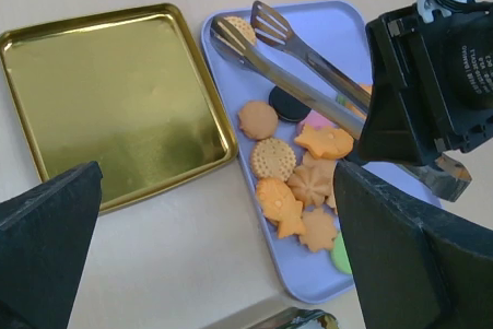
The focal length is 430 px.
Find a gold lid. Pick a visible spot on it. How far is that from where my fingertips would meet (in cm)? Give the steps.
Where the fingertips would meet: pixel (216, 169), depth ≈ 14.9 cm
Gold lid: pixel (110, 101), depth ≈ 39.0 cm
Ahead = object depth - fingertip depth = 39.0 - 14.9 = 24.1 cm
Right of the fingertips ≈ -10.6 cm
Down from the fingertips ≈ -3.6 cm
Straight-line distance = sqrt(ahead^2 + right^2 + down^2) = sqrt(24.1^2 + (-10.6)^2 + (-3.6)^2) = 26.6 cm
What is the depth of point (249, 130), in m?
0.416
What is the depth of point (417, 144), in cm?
26.9
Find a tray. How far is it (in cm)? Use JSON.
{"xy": [340, 35], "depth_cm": 51.7}
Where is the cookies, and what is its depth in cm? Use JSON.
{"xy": [302, 183], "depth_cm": 40.7}
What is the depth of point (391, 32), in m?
0.267
